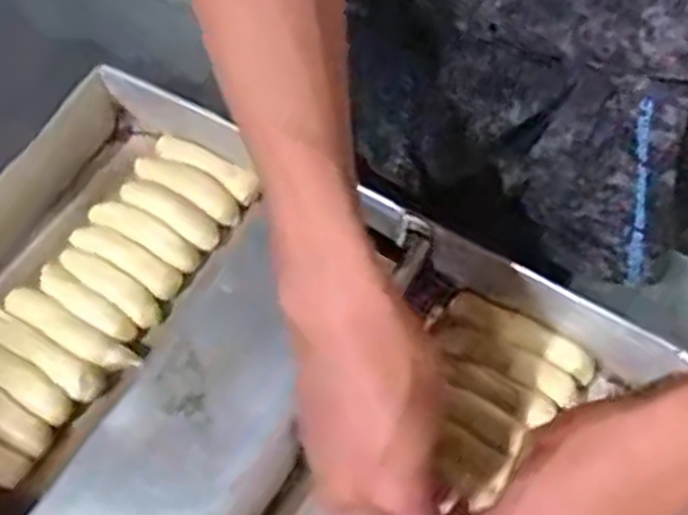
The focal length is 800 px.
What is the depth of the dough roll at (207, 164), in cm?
57.9
